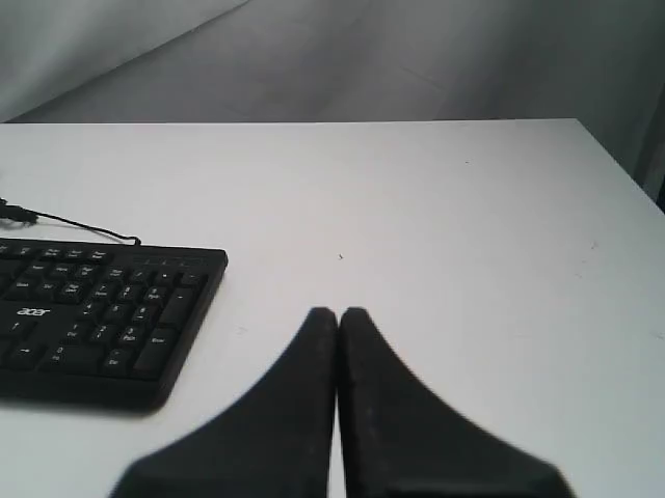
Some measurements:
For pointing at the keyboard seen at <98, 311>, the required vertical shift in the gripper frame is down.
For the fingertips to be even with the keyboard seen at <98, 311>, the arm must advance 20.2 centimeters.
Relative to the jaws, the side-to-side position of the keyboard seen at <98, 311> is 15.4 centimeters to the left.
